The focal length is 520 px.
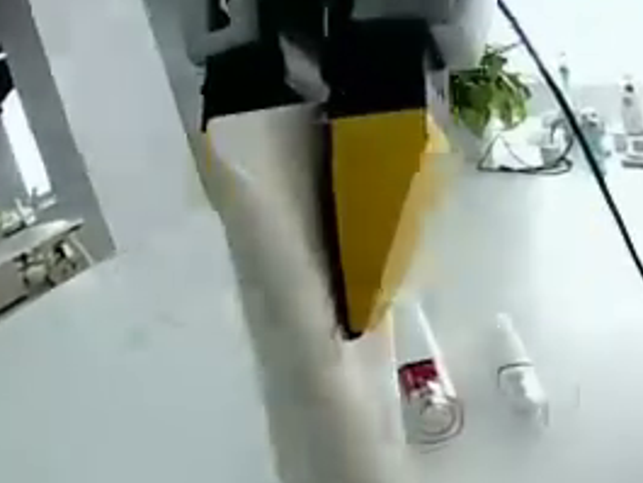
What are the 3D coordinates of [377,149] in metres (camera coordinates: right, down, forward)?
(0.011, -0.019, 0.101)

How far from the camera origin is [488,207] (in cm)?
82.9

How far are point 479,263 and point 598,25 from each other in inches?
85.30

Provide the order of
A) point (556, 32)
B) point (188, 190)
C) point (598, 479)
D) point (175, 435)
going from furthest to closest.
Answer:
1. point (188, 190)
2. point (556, 32)
3. point (175, 435)
4. point (598, 479)

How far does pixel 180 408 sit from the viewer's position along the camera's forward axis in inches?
17.15

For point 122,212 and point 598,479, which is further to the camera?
point 122,212

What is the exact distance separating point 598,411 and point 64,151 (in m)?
3.015

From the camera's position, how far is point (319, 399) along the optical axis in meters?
0.106

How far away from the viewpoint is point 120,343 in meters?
0.626

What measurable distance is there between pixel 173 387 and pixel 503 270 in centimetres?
39.0

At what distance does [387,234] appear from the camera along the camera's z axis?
101mm

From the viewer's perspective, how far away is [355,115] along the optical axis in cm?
10.3

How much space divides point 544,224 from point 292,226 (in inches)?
27.11

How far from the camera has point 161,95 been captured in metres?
2.999

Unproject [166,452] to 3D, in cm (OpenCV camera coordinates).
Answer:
(-12.7, 16.7, 37.7)

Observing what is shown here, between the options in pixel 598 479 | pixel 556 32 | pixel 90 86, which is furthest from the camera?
pixel 90 86

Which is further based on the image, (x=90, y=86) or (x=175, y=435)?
(x=90, y=86)

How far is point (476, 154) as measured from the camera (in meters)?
1.167

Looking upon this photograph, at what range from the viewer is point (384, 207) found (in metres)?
0.101

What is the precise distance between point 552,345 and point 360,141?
374 millimetres

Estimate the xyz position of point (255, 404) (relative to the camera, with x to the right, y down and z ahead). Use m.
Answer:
(-0.056, 0.138, 0.418)

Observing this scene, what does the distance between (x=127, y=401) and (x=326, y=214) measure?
0.449 m
